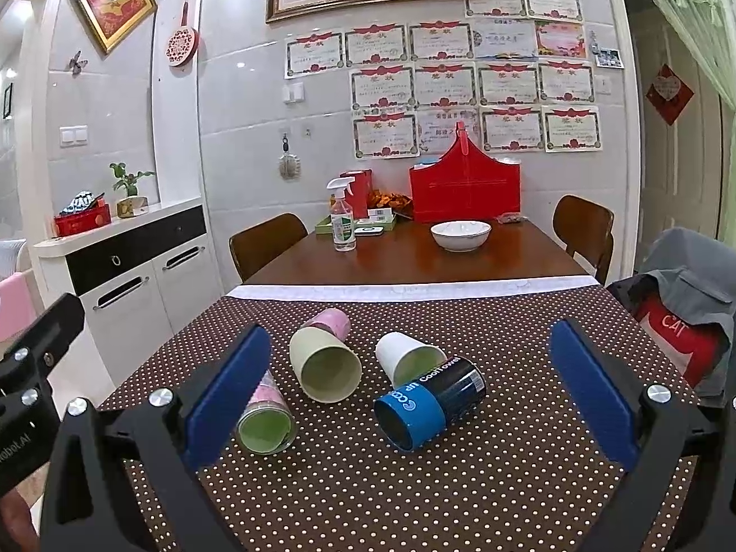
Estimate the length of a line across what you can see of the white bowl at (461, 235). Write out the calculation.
Real span ≈ 15.3 cm
Edges: (432, 236), (487, 236)
Apparent span = 487 - 432 = 55 px
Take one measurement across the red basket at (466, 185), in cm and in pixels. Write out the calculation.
Real span ≈ 42.5 cm
Edges: (409, 175), (519, 169)
Apparent span = √((519 - 409)² + (175 - 169)²) = 110 px
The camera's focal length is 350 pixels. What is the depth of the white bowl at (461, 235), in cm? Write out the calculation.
Depth = focal length · real span / apparent span = 350 · 15.3 / 55 = 97.4 cm
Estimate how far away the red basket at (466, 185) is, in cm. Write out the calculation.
Depth = focal length · real span / apparent span = 350 · 42.5 / 110 = 135.2 cm
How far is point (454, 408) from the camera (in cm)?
32.2
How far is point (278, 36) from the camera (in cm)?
138.3
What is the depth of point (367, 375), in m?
0.453
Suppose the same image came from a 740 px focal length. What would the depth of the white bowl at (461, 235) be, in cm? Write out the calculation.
Depth = focal length · real span / apparent span = 740 · 15.3 / 55 = 205.9 cm
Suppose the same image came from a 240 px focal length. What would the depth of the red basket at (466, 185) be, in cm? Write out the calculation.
Depth = focal length · real span / apparent span = 240 · 42.5 / 110 = 92.7 cm
